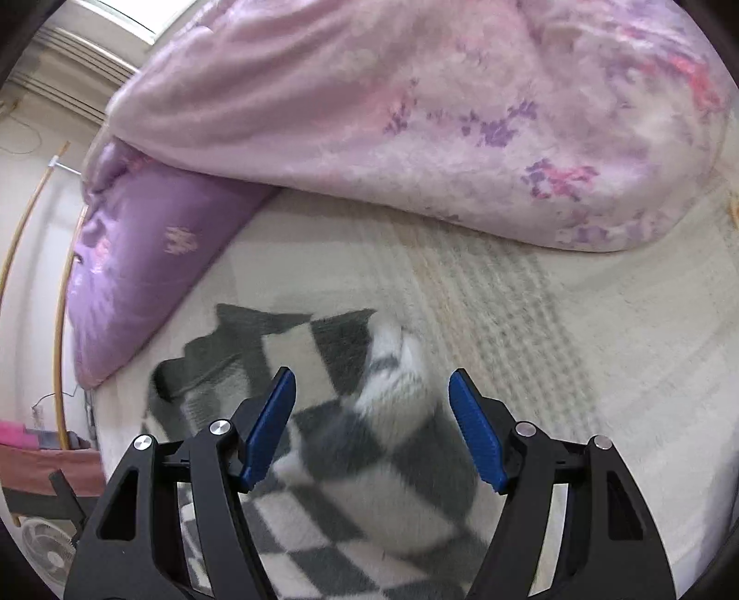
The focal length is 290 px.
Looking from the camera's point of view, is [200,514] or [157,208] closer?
[200,514]

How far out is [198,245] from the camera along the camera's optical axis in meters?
0.246

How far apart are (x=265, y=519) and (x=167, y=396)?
0.179 metres

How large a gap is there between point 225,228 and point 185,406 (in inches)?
7.27

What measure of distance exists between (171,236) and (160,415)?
0.680ft

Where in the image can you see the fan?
(46, 549)

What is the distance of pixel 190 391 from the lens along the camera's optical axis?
0.756 ft

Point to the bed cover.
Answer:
(600,369)

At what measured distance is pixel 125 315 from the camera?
27.1 centimetres

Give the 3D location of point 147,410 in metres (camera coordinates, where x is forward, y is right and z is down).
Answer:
(0.266, -0.288, 0.141)

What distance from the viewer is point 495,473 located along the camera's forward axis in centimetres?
6.6

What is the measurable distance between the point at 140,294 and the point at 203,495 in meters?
0.319

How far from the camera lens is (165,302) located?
268 mm

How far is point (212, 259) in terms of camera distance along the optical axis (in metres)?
0.262

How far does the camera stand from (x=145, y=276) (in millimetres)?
249

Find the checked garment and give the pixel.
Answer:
(350, 443)

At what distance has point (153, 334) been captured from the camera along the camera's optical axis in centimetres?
29.1

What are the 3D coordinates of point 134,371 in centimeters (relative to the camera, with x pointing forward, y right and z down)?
(30.6, -34.8, 10.4)

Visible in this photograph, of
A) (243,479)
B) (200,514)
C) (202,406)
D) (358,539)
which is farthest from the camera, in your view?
(202,406)

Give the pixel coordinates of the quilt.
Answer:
(370, 115)

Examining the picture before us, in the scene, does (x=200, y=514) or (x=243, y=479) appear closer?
(x=200, y=514)
